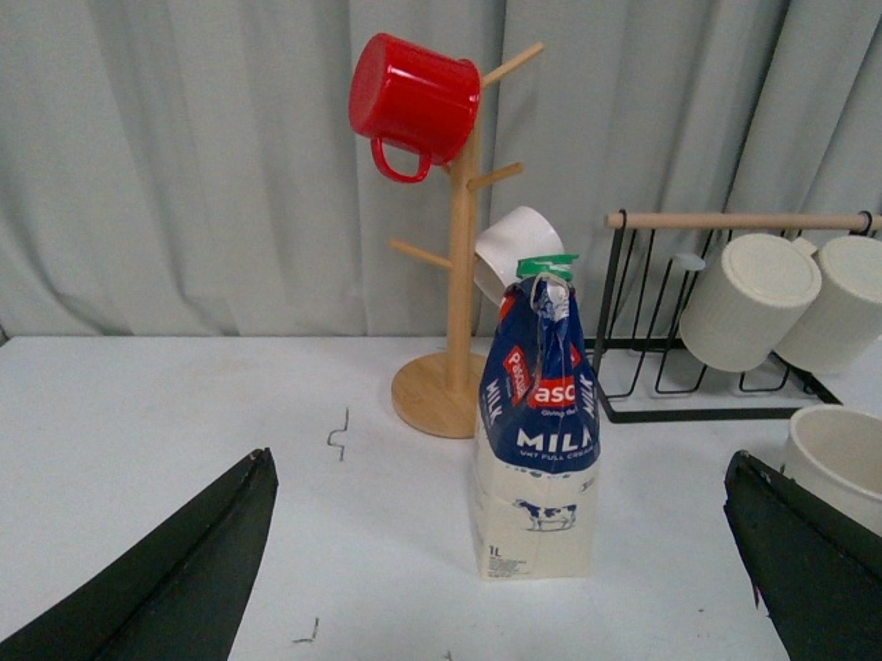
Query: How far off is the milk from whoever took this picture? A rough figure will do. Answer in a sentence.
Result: The distance between the camera and the milk comes out to 30 cm.
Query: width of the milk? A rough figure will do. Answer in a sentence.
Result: Side to side, the width of the milk is about 7 cm.
